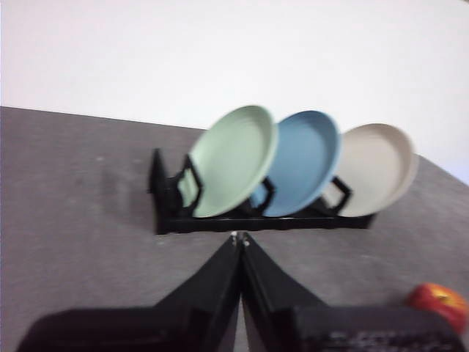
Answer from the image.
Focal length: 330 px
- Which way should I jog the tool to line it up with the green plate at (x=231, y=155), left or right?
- Left, no doubt.
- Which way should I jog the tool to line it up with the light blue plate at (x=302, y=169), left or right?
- Right, no doubt.
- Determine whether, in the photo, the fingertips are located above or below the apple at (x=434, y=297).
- The fingertips appear above the apple at (x=434, y=297) in the photo.
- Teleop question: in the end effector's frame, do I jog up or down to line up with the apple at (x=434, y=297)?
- In the gripper's own frame, pointing straight at the apple at (x=434, y=297) requires the gripper to move down.
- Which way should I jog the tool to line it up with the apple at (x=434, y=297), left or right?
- Right, no doubt.
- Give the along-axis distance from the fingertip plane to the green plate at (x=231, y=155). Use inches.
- 16 inches ahead.
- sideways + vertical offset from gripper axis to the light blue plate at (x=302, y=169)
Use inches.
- Move 4 inches to the right and 4 inches down.
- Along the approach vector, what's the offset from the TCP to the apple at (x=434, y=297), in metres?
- 0.22 metres along the approach axis.
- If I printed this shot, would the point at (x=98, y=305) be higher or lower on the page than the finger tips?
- The point at (x=98, y=305) is lower in the shot.
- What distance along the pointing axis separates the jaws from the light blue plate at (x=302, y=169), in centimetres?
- About 41 centimetres, forward only.
